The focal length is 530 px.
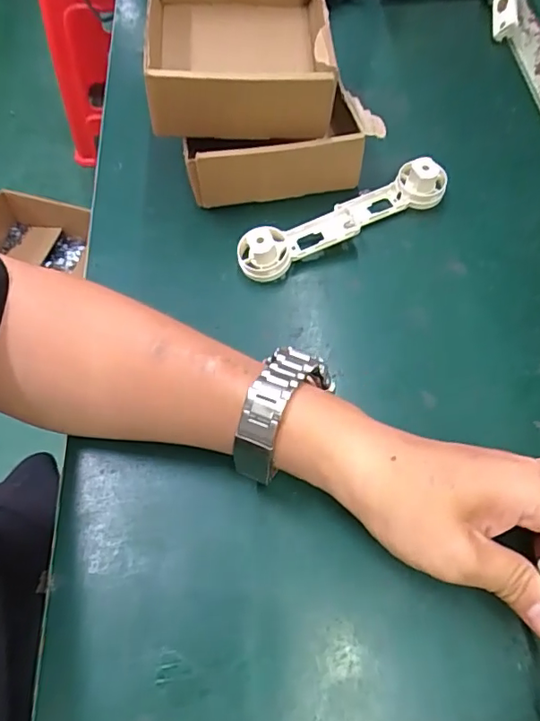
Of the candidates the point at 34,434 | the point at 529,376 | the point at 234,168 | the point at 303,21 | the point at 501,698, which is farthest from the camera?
the point at 34,434

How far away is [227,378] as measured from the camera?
0.932 feet

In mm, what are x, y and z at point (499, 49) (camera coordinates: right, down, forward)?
(232, -314, 528)

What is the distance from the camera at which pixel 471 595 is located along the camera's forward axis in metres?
0.29

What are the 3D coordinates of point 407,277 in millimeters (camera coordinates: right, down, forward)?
(104, -62, 395)

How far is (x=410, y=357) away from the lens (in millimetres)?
366

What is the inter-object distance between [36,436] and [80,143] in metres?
1.11

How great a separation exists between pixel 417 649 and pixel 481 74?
503 millimetres

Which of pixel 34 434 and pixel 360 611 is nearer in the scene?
pixel 360 611

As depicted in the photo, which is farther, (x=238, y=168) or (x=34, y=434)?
(x=34, y=434)

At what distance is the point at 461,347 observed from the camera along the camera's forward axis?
0.37 meters

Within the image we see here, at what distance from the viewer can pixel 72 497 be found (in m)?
0.33

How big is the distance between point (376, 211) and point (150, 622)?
1.084ft

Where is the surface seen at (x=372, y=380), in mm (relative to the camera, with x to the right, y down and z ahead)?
(70, 14, 357)

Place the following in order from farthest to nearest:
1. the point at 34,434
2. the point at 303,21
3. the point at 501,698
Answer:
1. the point at 34,434
2. the point at 303,21
3. the point at 501,698

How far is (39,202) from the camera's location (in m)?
1.21

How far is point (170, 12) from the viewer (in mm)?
474

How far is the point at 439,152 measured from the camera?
0.47 meters

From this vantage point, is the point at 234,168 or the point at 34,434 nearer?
the point at 234,168

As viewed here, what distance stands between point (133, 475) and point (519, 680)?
0.799 ft

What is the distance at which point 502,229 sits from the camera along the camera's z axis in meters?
0.41

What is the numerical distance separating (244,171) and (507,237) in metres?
0.21

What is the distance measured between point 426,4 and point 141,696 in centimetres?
68.1
